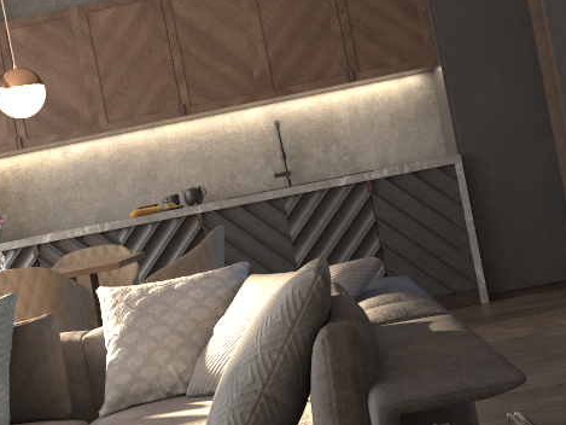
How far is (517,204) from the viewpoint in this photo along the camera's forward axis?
6886 mm

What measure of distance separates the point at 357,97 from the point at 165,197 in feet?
4.89

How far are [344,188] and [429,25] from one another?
1.21 m

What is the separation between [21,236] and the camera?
24.5 ft

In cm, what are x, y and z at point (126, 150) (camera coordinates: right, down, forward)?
(-110, -44, 743)

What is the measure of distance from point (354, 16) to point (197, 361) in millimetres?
4290

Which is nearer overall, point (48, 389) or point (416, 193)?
point (48, 389)

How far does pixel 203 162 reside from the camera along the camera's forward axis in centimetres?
742

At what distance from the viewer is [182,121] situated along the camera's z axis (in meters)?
7.42

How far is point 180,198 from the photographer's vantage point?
7.43 m

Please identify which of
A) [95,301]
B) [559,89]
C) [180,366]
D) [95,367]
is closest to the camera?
[180,366]

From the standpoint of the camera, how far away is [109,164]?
743 cm

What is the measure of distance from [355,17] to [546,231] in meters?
1.84

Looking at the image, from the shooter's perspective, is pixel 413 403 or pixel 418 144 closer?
pixel 413 403

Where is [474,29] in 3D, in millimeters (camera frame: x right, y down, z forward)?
(1211, -1159, 6864)

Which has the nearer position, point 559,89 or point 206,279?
point 206,279

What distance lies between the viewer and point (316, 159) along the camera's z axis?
7.41 m

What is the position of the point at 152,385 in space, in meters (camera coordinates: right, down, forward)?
(-0.40, 0.52, 3.21)

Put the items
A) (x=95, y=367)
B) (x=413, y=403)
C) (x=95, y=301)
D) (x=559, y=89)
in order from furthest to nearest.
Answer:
(x=559, y=89) → (x=95, y=301) → (x=95, y=367) → (x=413, y=403)

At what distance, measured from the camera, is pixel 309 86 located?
277 inches

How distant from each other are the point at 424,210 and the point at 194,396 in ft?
12.7

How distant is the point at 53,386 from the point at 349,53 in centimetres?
418

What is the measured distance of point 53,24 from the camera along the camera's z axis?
23.2ft
